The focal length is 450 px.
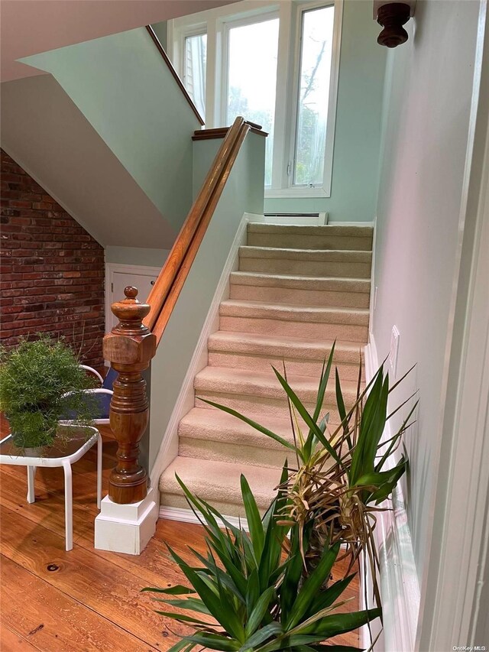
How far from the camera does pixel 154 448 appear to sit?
84.0 inches

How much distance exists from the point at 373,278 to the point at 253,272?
897 millimetres

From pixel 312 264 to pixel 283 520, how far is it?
2.51 m

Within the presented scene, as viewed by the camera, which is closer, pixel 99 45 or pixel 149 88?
pixel 99 45

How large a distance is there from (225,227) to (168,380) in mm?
1296

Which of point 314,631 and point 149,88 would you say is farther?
point 149,88

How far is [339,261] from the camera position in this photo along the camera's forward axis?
3.27 meters

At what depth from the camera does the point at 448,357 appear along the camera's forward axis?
24.2 inches

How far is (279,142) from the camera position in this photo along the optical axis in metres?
4.91

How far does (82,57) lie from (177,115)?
1044 millimetres

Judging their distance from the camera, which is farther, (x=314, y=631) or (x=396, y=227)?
(x=396, y=227)

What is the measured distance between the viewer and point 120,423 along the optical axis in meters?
1.83

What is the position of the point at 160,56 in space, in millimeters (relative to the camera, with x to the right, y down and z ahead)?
(-635, -2024, 3416)

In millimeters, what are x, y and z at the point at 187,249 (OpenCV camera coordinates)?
(-298, -399, 2373)

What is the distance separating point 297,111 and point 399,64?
2900mm

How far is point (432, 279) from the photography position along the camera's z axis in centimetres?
91

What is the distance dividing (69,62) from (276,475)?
262 centimetres

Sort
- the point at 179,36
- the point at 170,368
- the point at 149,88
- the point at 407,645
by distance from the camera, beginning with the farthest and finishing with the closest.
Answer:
the point at 179,36 → the point at 149,88 → the point at 170,368 → the point at 407,645

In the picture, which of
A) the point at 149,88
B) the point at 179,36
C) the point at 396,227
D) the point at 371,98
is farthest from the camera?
the point at 179,36

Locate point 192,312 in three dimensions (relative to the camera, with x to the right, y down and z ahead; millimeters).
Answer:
(-288, -77, 2531)

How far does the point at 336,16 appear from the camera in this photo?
4.40 meters

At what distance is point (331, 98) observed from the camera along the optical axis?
14.9 ft

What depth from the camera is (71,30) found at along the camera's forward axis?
1947 mm
